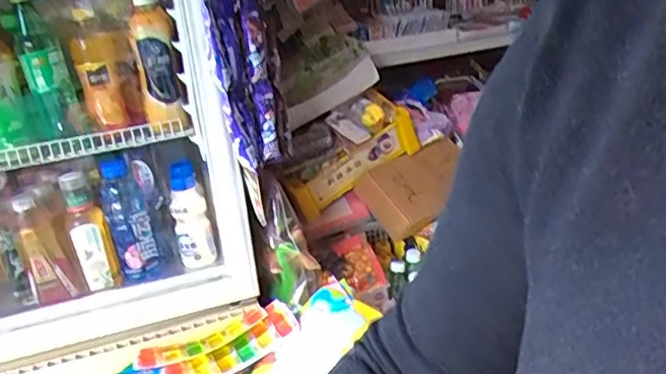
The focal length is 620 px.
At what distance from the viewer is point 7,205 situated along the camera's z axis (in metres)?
0.96

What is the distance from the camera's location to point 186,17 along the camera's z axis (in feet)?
2.91

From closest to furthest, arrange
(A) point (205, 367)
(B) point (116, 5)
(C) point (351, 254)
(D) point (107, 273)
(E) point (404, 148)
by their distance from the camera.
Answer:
(A) point (205, 367)
(D) point (107, 273)
(C) point (351, 254)
(E) point (404, 148)
(B) point (116, 5)

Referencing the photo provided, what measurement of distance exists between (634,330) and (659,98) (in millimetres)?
73

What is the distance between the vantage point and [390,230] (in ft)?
4.03

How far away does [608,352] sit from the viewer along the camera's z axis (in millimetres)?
198

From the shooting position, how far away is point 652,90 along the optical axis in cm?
20.0

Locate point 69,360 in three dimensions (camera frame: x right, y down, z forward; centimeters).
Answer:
(-39.4, 25.9, 93.1)

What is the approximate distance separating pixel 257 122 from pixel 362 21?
0.70 meters

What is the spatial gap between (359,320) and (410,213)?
39.9 cm

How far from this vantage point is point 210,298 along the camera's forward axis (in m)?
1.01

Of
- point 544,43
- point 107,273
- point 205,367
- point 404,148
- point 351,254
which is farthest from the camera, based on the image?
point 404,148

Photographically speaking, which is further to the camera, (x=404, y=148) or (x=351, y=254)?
(x=404, y=148)

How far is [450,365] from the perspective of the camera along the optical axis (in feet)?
1.07

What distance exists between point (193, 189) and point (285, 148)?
165 millimetres

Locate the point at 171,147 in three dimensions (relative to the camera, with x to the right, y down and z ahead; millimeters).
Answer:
(-263, -64, 1013)

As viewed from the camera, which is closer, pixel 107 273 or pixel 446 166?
pixel 107 273

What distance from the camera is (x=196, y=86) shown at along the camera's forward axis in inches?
37.40

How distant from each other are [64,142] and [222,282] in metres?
0.33

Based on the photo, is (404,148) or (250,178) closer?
(250,178)

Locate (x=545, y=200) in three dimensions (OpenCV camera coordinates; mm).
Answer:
(80, 5, 233)

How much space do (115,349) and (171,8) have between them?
0.52 meters

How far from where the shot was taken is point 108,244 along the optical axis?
101.5cm
